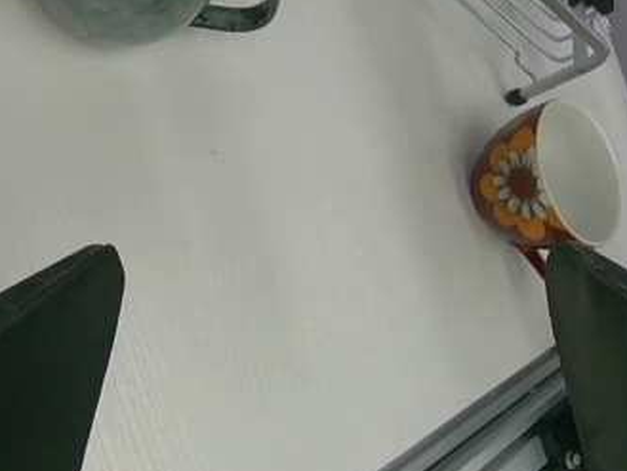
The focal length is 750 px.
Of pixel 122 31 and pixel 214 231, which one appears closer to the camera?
pixel 122 31

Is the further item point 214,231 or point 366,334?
point 366,334

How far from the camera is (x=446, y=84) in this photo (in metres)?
0.580

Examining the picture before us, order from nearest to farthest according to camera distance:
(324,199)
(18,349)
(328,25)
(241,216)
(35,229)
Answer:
(18,349), (35,229), (241,216), (324,199), (328,25)

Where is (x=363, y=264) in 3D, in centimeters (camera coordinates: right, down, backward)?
(3.2, 1.8, -48.7)

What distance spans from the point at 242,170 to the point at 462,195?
0.660ft

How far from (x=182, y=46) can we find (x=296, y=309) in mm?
168

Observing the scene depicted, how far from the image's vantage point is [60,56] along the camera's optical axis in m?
0.377

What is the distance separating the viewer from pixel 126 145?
1.287 feet

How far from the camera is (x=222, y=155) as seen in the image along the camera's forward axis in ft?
1.414

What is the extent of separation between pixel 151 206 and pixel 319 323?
0.415ft

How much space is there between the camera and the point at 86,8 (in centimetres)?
34.1

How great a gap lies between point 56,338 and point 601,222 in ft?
1.675

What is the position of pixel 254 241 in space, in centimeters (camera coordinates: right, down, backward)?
(-3.4, 0.3, -43.5)

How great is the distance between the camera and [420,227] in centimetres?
52.9

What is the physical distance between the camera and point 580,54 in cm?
58.9

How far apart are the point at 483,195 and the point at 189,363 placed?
263 millimetres

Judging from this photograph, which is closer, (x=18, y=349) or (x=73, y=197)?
(x=18, y=349)

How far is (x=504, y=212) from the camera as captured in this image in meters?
0.540

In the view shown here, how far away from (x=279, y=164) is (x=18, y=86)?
16.0 cm

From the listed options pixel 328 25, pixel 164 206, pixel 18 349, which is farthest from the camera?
pixel 328 25

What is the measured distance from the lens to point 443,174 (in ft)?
1.828

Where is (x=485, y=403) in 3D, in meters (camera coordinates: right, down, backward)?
(0.123, 0.119, -0.542)
